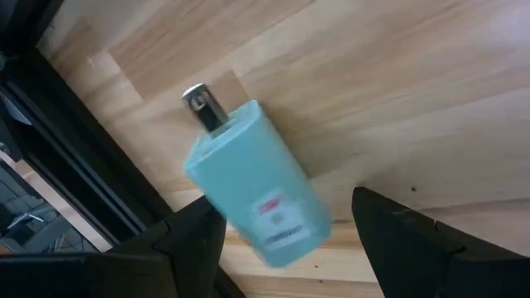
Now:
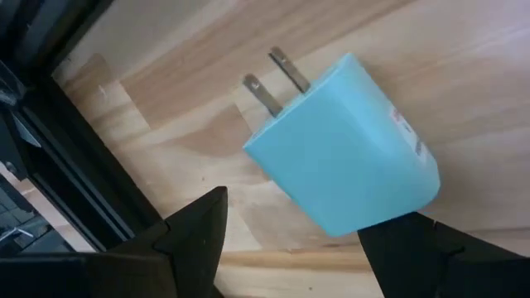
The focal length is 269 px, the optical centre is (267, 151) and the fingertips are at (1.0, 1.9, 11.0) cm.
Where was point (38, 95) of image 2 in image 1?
[21, 68]
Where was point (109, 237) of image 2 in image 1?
[111, 218]
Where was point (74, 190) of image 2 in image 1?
[71, 171]
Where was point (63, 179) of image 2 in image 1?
[58, 159]
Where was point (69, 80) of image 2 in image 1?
[56, 51]
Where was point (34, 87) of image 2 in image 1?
[16, 57]
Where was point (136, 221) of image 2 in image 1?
[135, 201]
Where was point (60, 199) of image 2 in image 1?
[58, 182]
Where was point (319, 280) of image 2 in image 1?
[324, 257]
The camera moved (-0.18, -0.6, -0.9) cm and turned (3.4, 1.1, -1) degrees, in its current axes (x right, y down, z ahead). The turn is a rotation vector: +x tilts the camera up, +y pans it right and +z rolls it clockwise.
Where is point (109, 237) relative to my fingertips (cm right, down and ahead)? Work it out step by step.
Match in image 1: (111, 218)
Lens distortion: small
Corrected for the turn = (111, 218) rotated by (-3.4, -1.1, 1) degrees = (100, 233)
Disparity in x = 100 - 109 = -9 px, too small to triangulate
Estimated depth: about 18.7 cm
Right of the camera = (x - centre x) * depth / focal length = (109 - 267) * 18.7 / 269 = -11.0 cm
Down from the camera = (y - centre y) * depth / focal length = (237 - 151) * 18.7 / 269 = 6.0 cm
Offset = (right, down, depth) - fingertips = (-11.0, 6.0, 18.7) - (1.0, 1.9, 11.0) = (-12.0, 4.1, 7.7) cm
Would the fingertips close on that exact spot? no
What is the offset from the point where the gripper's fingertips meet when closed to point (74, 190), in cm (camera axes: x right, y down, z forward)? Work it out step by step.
Match in image 1: (71, 171)
Lens distortion: small
Corrected for the turn = (71, 171) rotated by (-3.4, -1.1, 1) degrees = (61, 184)
Disparity in x = 61 - 74 = -13 px
Pixels from centre = 61 - 267 = -206 px
Depth = (focal length * move right - pixels from centre * move ahead) / disparity = (269 * (-0.18) - (-206) * (-0.9)) / (-13) = (-48.42 - 185.4) / (-13) = -233.82 / (-13) = 18.0 cm
Right of the camera: about -13.1 cm
Down from the camera: about 2.6 cm
Offset = (right, down, depth) - fingertips = (-13.1, 2.6, 18.0) - (1.0, 1.9, 11.0) = (-14.1, 0.7, 7.0) cm
Would the fingertips close on that exact spot? no
